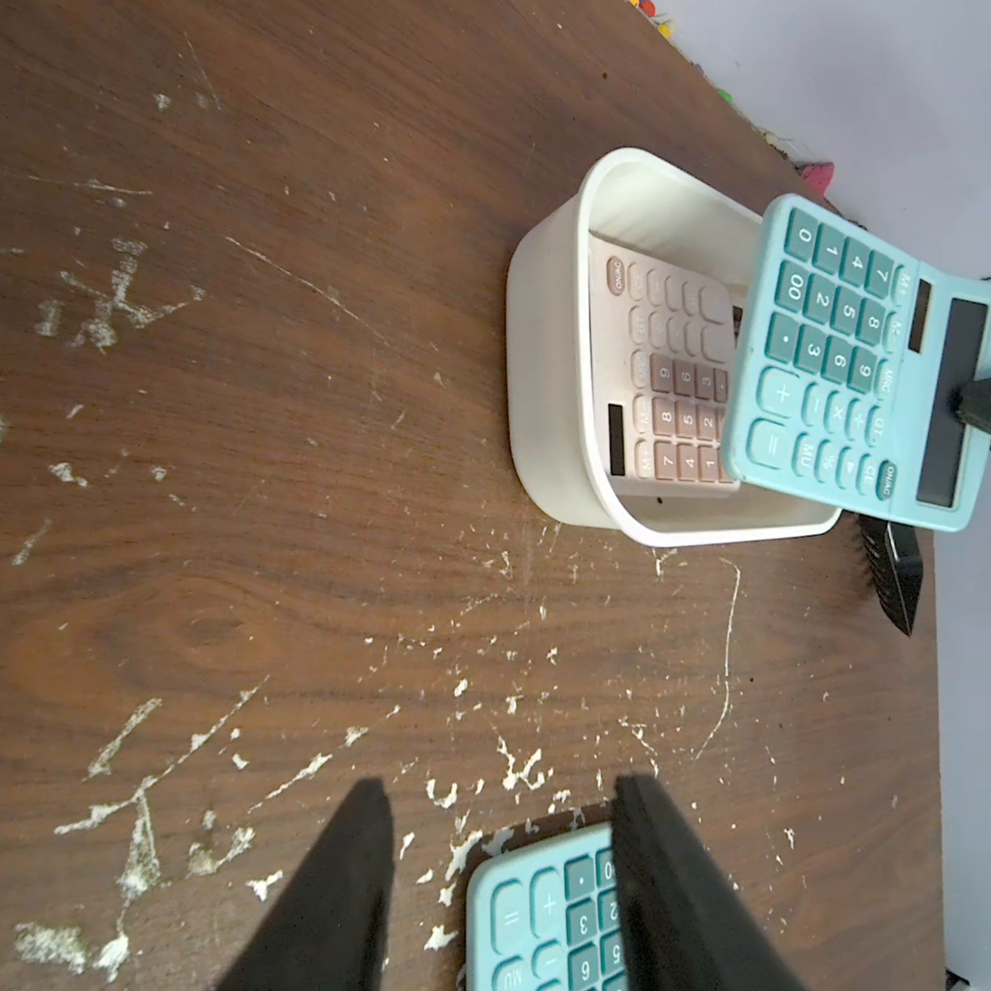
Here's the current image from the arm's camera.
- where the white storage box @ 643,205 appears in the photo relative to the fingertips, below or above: above
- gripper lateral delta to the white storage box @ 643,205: 2.9 inches right
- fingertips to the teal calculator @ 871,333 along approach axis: 7.9 inches
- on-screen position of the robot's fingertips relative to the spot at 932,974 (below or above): above
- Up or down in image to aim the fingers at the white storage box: up
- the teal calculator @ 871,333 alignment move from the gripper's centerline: 6.7 inches right and 0.8 inches up
